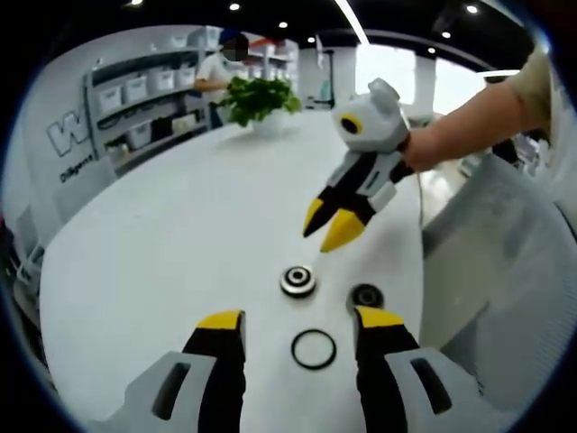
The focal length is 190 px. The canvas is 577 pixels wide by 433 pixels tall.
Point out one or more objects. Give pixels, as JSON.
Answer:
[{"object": "loose black rubber ring", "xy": [315, 348]}]

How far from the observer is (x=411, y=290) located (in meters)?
0.204

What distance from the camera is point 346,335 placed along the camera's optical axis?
0.567ft

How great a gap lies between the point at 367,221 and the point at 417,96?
18.645ft

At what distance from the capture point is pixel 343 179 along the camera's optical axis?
0.224m

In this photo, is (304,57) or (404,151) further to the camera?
(304,57)

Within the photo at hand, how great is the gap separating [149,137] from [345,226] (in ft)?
8.137

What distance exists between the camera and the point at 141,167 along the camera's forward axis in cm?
71.4

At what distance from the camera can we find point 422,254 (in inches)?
9.71

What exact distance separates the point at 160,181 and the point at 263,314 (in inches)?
22.80

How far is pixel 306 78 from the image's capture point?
410.9 cm

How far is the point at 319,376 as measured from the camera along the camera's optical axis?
139 mm

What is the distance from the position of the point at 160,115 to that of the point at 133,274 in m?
2.737

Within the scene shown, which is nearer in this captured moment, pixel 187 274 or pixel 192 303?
pixel 192 303

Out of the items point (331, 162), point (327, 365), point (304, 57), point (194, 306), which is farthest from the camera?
point (304, 57)

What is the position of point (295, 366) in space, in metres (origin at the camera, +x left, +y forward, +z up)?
(0.000, 0.149, -0.143)

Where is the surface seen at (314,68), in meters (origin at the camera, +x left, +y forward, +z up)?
(-0.510, 3.884, 4.086)

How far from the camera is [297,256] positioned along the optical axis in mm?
263
